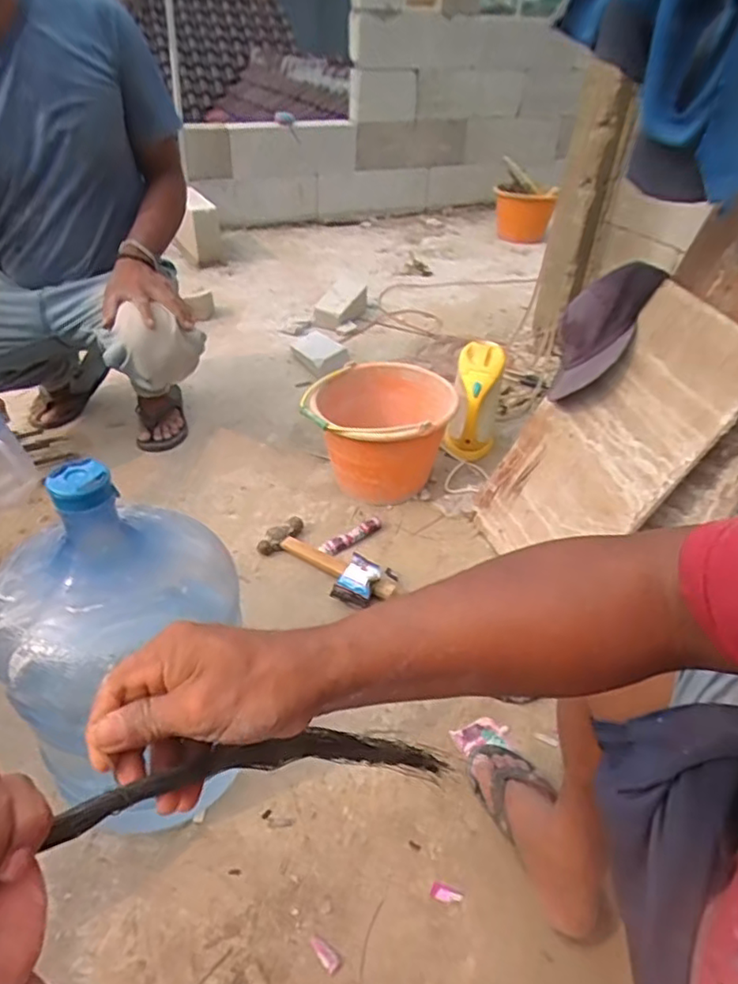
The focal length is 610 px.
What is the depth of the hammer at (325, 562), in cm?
118.2
